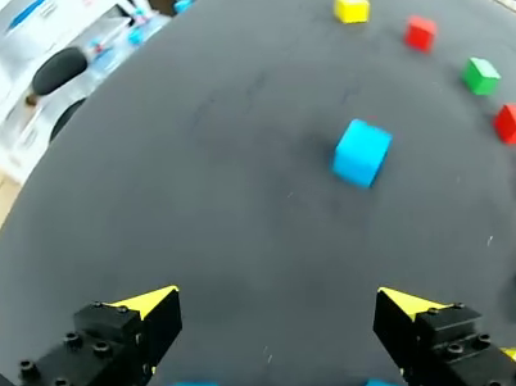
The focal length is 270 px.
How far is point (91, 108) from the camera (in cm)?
26.4
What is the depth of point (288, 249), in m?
0.18
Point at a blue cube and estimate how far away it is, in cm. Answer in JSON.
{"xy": [362, 148], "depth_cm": 17.2}
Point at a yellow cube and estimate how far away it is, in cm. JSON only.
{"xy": [351, 8], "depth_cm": 26.7}
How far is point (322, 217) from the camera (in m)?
0.18
